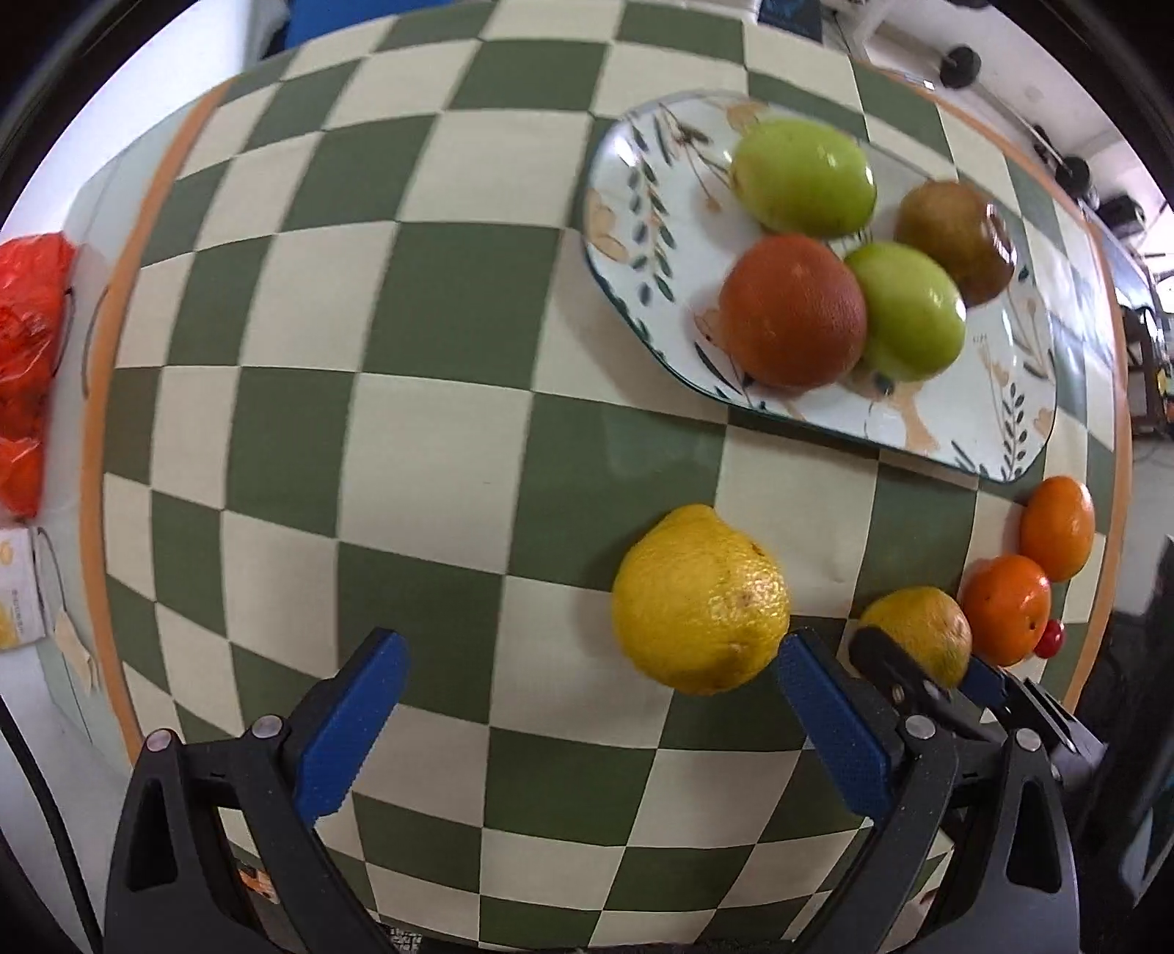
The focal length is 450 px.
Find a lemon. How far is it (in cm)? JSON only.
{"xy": [698, 597], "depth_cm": 12.7}
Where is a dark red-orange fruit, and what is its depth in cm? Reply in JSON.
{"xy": [792, 303], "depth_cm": 11.7}
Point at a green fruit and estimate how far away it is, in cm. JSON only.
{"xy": [797, 173], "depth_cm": 11.7}
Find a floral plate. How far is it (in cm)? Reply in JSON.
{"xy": [666, 227], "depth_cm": 16.1}
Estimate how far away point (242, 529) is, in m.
0.179
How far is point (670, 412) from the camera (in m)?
0.176
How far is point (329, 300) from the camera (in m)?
0.171
